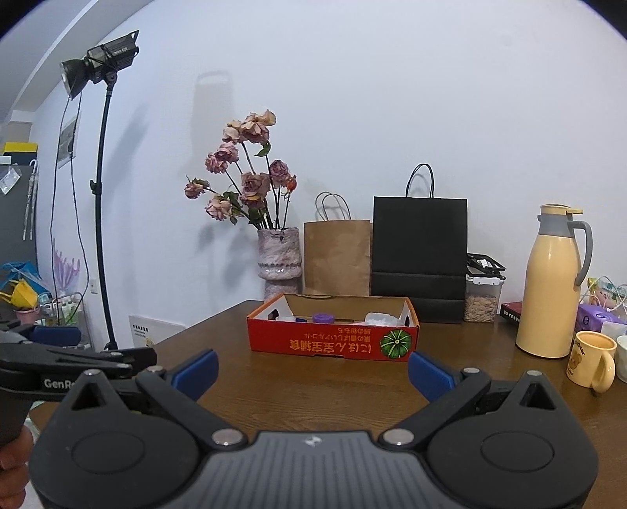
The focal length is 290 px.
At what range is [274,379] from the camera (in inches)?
18.35

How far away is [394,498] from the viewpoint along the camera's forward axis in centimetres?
3.8

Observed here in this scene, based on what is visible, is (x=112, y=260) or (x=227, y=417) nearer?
(x=227, y=417)

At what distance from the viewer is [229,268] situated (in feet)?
3.41

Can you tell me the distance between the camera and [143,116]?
3.480ft

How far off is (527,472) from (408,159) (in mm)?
881

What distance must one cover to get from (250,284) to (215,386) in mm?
614

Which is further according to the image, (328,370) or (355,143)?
(355,143)

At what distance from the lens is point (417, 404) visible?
378mm

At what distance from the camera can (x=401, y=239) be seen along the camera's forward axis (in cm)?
73.3

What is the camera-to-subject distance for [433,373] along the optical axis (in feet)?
0.34

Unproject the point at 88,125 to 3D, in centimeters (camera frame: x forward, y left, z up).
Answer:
(119.4, 140.5, 97.8)

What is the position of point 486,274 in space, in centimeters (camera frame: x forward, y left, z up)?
(67.4, -45.2, 2.2)

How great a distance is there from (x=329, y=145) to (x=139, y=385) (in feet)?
2.98

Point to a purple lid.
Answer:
[322, 317]

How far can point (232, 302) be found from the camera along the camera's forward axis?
3.491 ft

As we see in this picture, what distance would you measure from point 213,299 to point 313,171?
0.61 metres

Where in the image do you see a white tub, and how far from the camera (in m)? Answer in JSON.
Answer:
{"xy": [378, 317], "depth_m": 0.594}

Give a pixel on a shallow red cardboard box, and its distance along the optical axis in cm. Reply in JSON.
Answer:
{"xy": [332, 344], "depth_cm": 53.7}

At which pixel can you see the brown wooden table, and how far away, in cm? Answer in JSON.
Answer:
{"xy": [314, 392], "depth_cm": 42.7}

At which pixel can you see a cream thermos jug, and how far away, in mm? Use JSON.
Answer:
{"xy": [551, 282], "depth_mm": 436}

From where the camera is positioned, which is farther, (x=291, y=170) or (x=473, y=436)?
(x=291, y=170)

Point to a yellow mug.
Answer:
(590,365)
